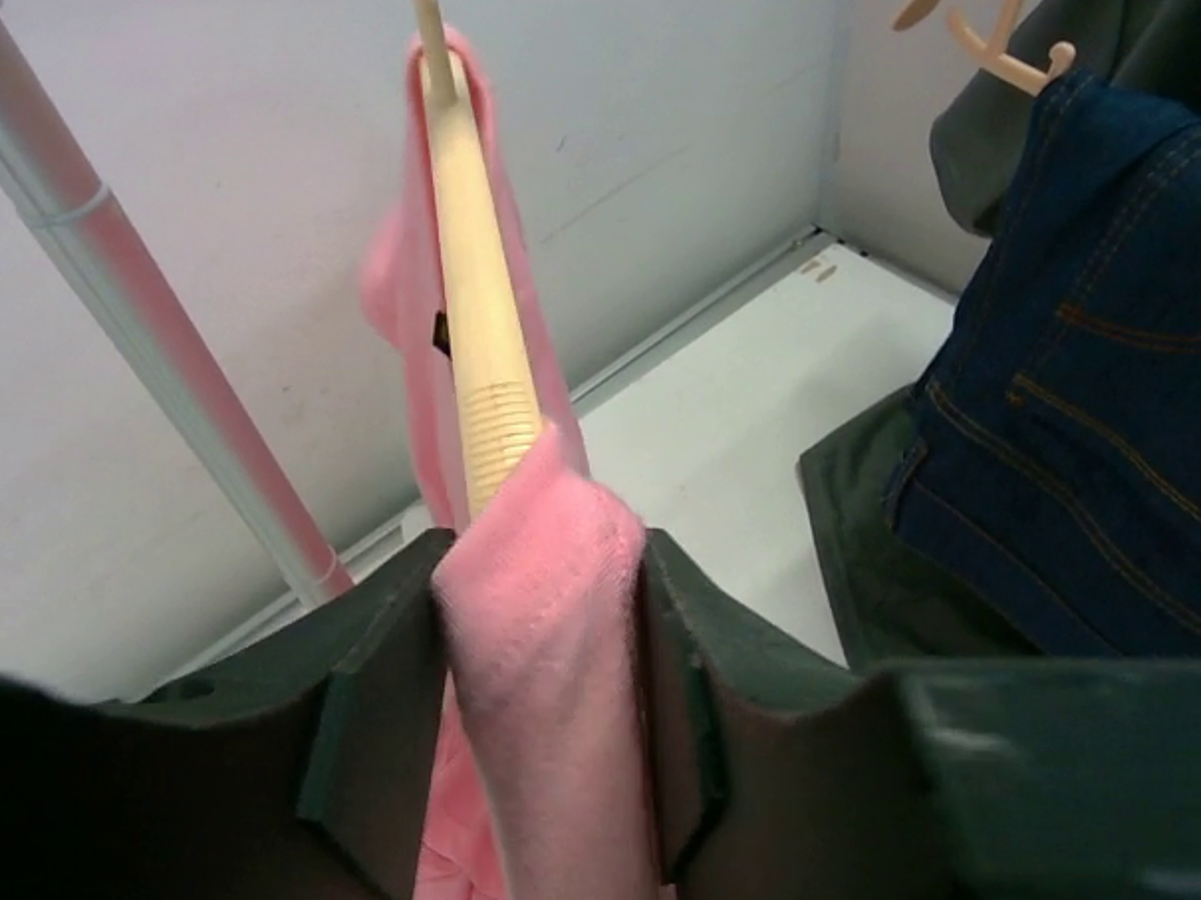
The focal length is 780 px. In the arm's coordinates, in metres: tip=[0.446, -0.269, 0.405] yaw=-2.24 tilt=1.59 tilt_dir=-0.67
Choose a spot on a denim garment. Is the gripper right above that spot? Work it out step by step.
Denim garment: pixel (1049, 477)
Spot straight below the gripper: (540, 544)
Offset right in the picture ≈ 0.218 m
Offset up in the picture ≈ 0.151 m
Picture right, in the arm's axes = (cos(yaw), sin(yaw)) = (cos(-2.24), sin(-2.24)) = (-0.620, -0.784)
Picture up, in the arm's axes = (-sin(yaw), cos(yaw)) = (0.784, -0.620)
Move = offset right × picture right + offset up × picture up = 0.218 × (-0.620, -0.784) + 0.151 × (0.784, -0.620) = (-0.017, -0.265) m
Goal = tip + move = (0.446, -0.269) + (-0.017, -0.265) = (0.429, -0.534) m
Distance to move = √((-0.017)² + (-0.265)²) = 0.266 m
Lined up (within 0.02 m)? 0.266 ≥ 0.02, so no
